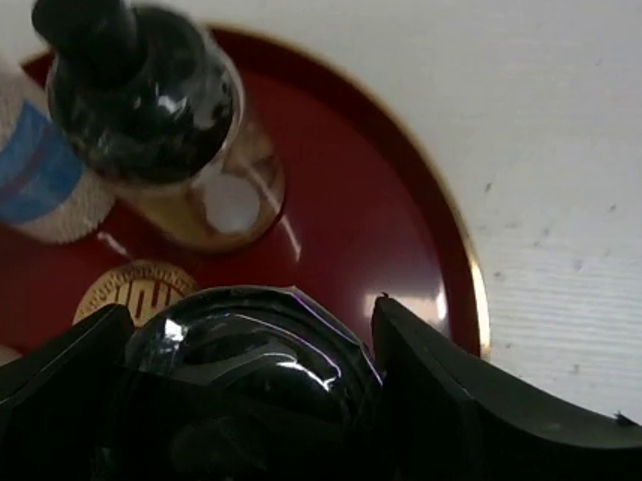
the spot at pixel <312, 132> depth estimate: 11 inches
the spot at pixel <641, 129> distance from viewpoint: 11 inches
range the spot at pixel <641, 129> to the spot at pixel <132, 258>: 9 inches
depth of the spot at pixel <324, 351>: 5 inches
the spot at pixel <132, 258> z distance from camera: 11 inches
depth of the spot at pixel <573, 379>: 10 inches
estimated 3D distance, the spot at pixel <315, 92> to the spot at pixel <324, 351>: 7 inches
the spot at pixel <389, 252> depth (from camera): 11 inches
